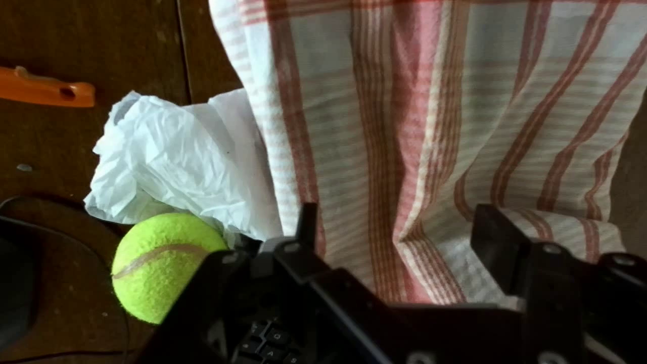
[request] please estimate depth for the spot at 8,28
Use a full sentence.
[reply] The distance between the camera and the spot at 8,28 comes out to 190 millimetres.
[request] Depth-wise, the spot at 203,246 or the spot at 516,46: which comes first? Use a full sentence.
[reply] Between the spot at 516,46 and the spot at 203,246, the nearer to the camera turns out to be the spot at 516,46.
[request] Determine the distance from the spot at 506,232 to the spot at 490,16. Use a full sentence.
[reply] Taking depth into account, the spot at 506,232 and the spot at 490,16 are 94 millimetres apart.
[request] Please report the distance between the lens and the spot at 278,309. Use a full sentence.
[reply] The camera is separated from the spot at 278,309 by 118 millimetres.
[request] what is distance of the spot at 506,232 to the camera
Use a full sentence.
[reply] Looking through the camera, the spot at 506,232 is about 137 millimetres away.
[request] How far is the spot at 615,216 from where the picture was taken? Use a full sentence.
[reply] The spot at 615,216 sits 273 millimetres from the camera.
[request] Checking: how far is the spot at 490,16 from my camera right now? Use a full sentence.
[reply] The spot at 490,16 has a depth from the camera of 161 millimetres.
